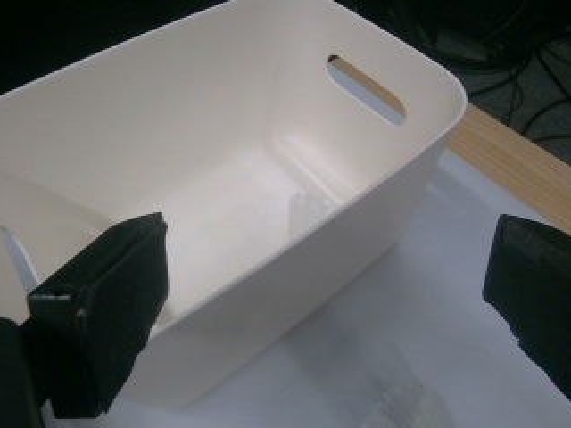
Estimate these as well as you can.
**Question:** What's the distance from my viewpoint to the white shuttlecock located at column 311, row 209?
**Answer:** 34.9cm

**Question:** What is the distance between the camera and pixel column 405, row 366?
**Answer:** 27.5cm

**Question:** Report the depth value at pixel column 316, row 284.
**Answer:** 24.0cm

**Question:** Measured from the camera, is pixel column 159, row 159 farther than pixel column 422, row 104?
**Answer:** yes

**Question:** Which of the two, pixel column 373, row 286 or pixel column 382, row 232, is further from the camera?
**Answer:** pixel column 373, row 286

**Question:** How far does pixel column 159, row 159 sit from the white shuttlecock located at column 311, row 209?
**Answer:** 13.8cm

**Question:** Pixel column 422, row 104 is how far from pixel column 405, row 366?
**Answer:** 18.2cm

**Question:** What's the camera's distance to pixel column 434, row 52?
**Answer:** 144.7cm

